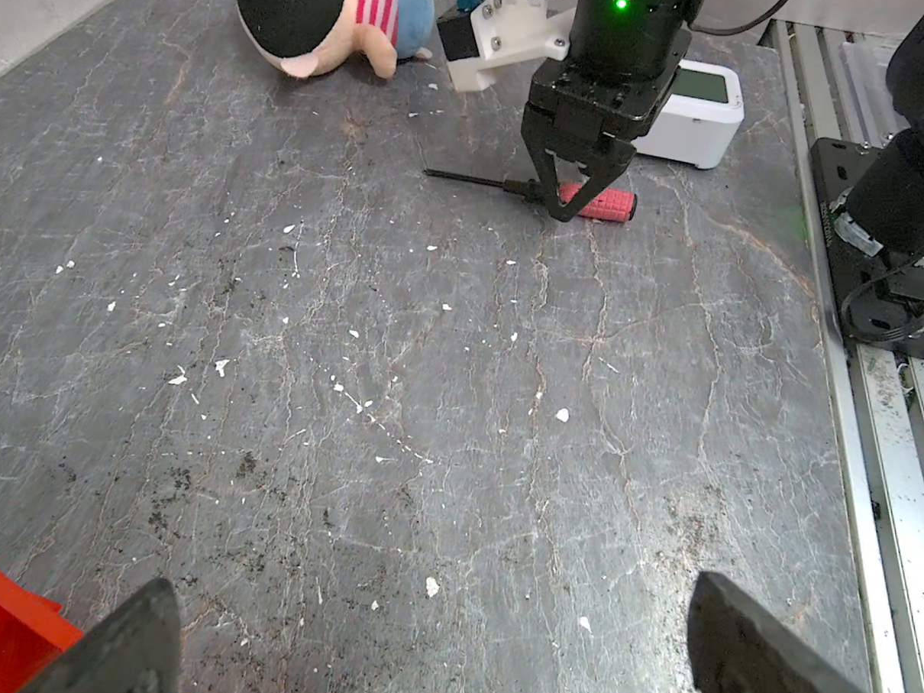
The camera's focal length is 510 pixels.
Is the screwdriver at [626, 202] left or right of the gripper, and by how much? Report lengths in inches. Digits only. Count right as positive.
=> 5.6
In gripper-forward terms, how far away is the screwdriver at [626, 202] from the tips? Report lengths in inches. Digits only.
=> 11.9
